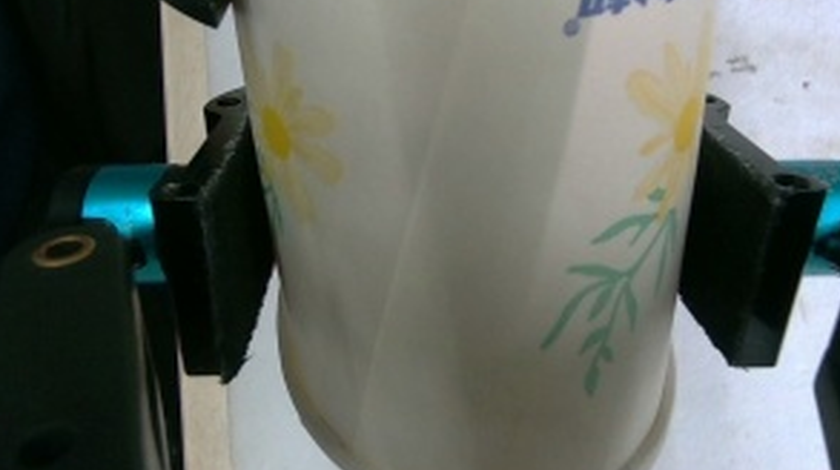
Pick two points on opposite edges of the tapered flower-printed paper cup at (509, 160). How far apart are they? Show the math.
Real size ≈ 5.5 cm
Edge pixels: (262, 160), (692, 160)
Size in the image = 692 − 262 = 430 px
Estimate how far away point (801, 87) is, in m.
0.192
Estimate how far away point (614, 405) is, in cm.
8.7
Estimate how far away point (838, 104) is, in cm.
19.2
